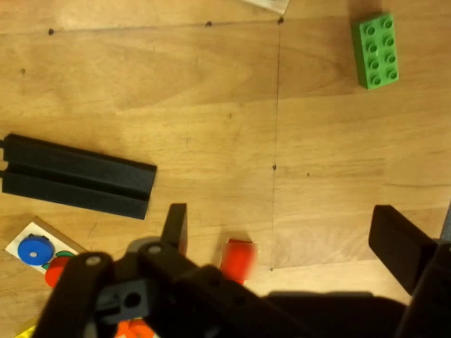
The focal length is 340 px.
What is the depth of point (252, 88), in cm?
35.0
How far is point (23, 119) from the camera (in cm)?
34.6
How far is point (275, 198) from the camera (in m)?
0.410
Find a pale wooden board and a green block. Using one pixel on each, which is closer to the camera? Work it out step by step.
Pale wooden board: at (37, 228), depth: about 39.0 cm
Green block: at (374, 35), depth: about 31.8 cm
Compare the depths: 31.8 < 39.0
Closer to the camera: green block
